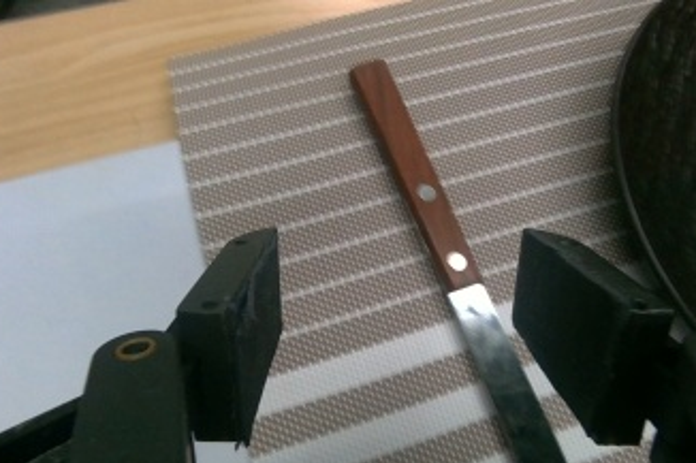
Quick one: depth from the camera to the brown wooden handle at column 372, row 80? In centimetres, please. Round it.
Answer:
Roughly 18 centimetres.
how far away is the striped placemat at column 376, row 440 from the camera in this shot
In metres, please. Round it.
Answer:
Roughly 0.15 metres.
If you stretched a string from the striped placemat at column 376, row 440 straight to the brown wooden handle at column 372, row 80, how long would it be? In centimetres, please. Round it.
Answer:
Roughly 13 centimetres.
